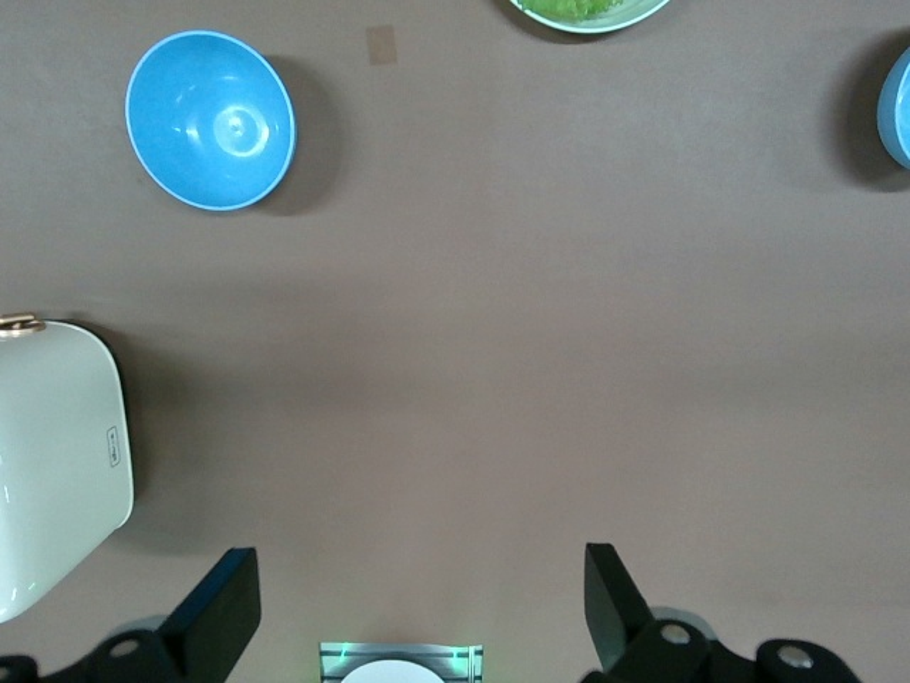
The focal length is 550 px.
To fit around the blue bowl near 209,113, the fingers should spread 13.5 centimetres.
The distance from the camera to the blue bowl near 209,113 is 49.0 centimetres.
